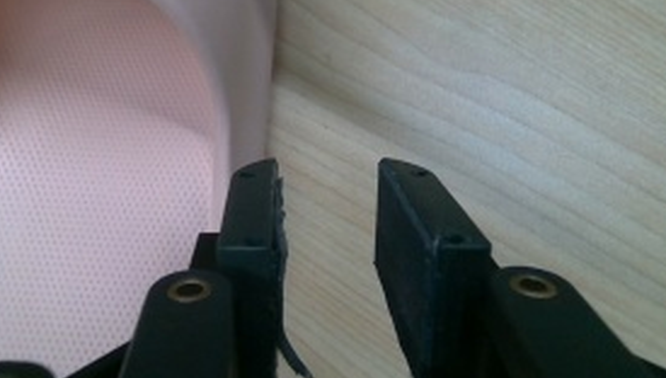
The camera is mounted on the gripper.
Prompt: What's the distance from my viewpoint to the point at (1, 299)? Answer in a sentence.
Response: From where the picture was taken, the point at (1, 299) is about 14.3 cm away.

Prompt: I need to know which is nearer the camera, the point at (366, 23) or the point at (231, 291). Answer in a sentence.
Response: The nearer to the camera, of the point at (366, 23) and the point at (231, 291), is the point at (231, 291).

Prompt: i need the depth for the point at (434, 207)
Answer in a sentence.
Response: The depth of the point at (434, 207) is 8.9 cm.

